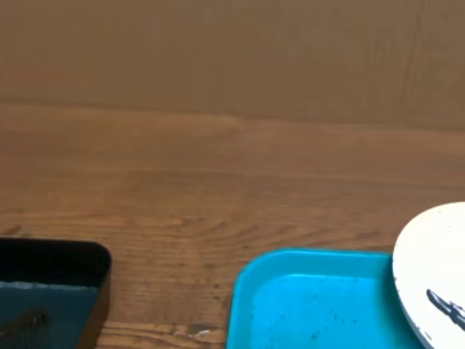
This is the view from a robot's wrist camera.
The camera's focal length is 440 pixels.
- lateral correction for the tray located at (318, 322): right
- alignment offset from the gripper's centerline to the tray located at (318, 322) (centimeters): right 3.6, down 15.3
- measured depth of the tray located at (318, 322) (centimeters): 30.3
